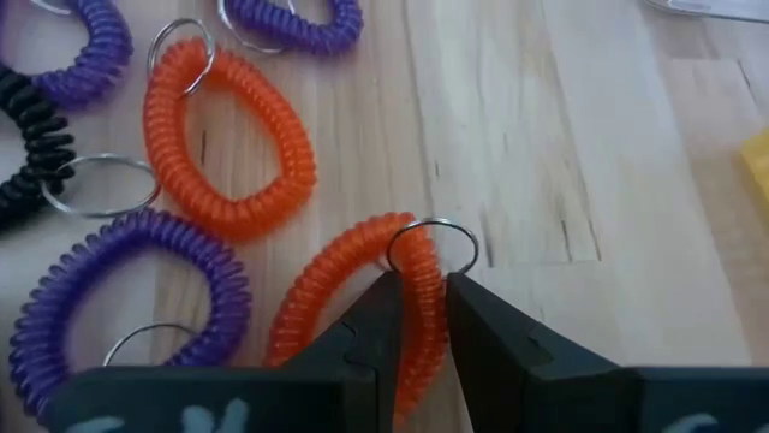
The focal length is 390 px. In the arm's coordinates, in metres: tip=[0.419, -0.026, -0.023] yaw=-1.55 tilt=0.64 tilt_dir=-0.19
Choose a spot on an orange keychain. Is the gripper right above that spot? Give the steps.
Orange keychain: pixel (423, 303)
Going straight down, the gripper lands at: (422, 285)
Gap right in the image ≈ -0.002 m
Gap up in the image ≈ -0.005 m
Image right, in the arm's axes = (cos(yaw), sin(yaw)) = (cos(-1.55), sin(-1.55)) = (0.021, -1.000)
Image up, in the arm's axes = (-sin(yaw), cos(yaw)) = (1.000, 0.021)
Move = gap right × image right + gap up × image up = -0.002 × (0.021, -1.000) + (-0.005) × (1.000, 0.021) = (-0.005, 0.002) m
Goal = tip + move = (0.419, -0.026) + (-0.005, 0.002) = (0.414, -0.024) m
Length of the move = √((-0.005)² + 0.002²) = 0.005 m
Lined up (within 0.02 m)? 0.005 < 0.02, so yes
